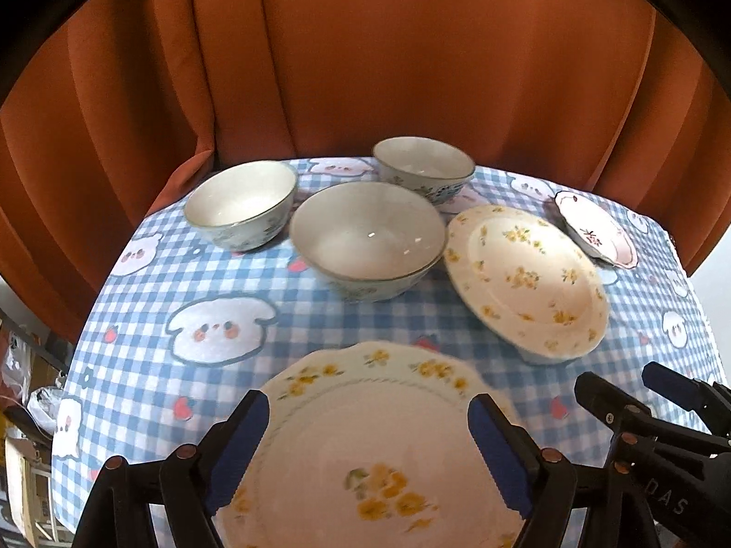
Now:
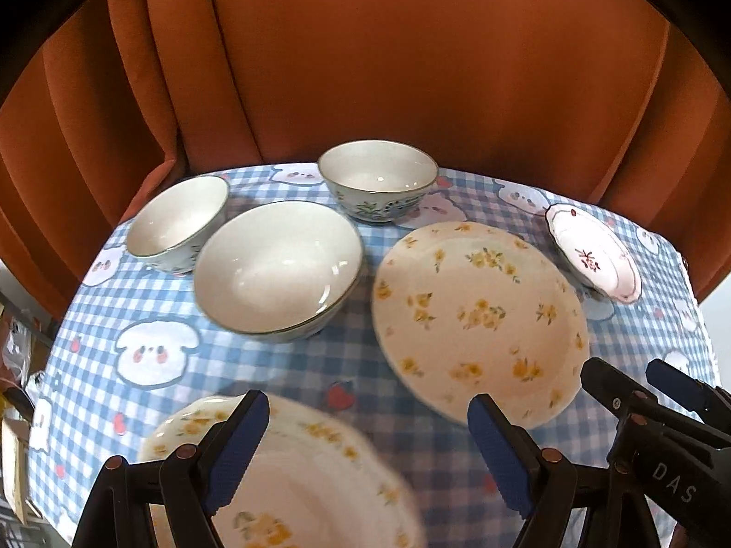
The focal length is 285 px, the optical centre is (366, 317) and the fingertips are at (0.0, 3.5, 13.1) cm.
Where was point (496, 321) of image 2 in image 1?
[533, 283]
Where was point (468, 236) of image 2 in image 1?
[502, 216]
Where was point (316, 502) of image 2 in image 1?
[432, 442]
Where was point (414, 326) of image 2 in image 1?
[480, 283]
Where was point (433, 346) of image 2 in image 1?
[497, 299]
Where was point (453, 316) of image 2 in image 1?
[502, 279]
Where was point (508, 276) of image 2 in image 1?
[535, 248]
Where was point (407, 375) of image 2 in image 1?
[488, 318]
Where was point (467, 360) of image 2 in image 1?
[521, 311]
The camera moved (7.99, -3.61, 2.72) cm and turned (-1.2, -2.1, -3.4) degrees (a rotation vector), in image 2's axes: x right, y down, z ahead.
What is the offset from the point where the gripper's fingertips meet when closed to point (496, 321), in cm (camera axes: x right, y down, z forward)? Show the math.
Match in image 1: (533, 283)
Lens distortion: too large to triangulate
Estimated depth ~ 24.1 cm
Right of the camera ~ 11.8 cm
Down from the camera ~ 0.4 cm
Offset = (right, down, depth) - fingertips = (11.8, 0.4, 24.1) - (0.0, 3.5, 13.1) = (11.8, -3.1, 11.0) cm
Between the fingers? no
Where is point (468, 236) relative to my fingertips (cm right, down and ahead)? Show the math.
Match in image 1: (502, 216)
Lens distortion: too large to triangulate
Estimated depth ~ 26.2 cm
Right of the camera ~ 10.1 cm
Down from the camera ~ -8.0 cm
Offset = (right, down, depth) - fingertips = (10.1, -8.0, 26.2) - (0.0, 3.5, 13.1) = (10.1, -11.5, 13.1) cm
Between the fingers? no
